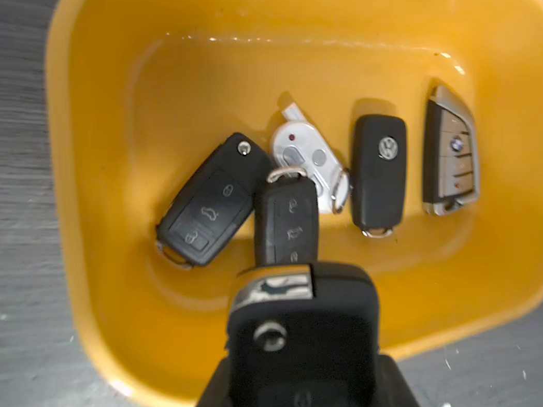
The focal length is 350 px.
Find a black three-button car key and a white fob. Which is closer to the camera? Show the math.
Black three-button car key: pixel (208, 213), depth ≈ 15.9 cm
White fob: pixel (301, 148), depth ≈ 18.3 cm
Compare the depths: 15.9 < 18.3
Answer: black three-button car key
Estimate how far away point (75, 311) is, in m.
0.109
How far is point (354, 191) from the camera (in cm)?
19.8
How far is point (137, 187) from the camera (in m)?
0.164
